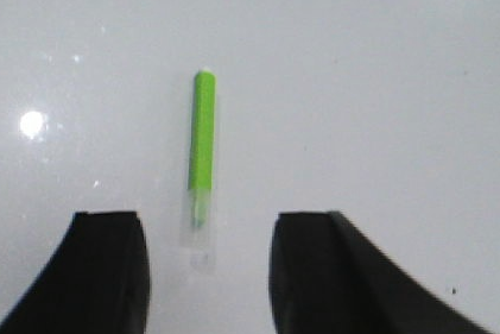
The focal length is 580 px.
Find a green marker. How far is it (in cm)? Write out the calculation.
Position in the image: (202, 130)
Opposite edges: (198, 230), (204, 71)
Size in pixels = sqrt((204 - 198)^2 + (230 - 71)^2) = 159 px
Actual size: about 11.3 cm
Distance from the camera = focal length * actual size / size in pixels = 580 * 11.3 / 159 = 41.2 cm
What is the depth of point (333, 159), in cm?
40.1
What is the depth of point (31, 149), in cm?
39.4
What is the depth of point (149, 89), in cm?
42.6
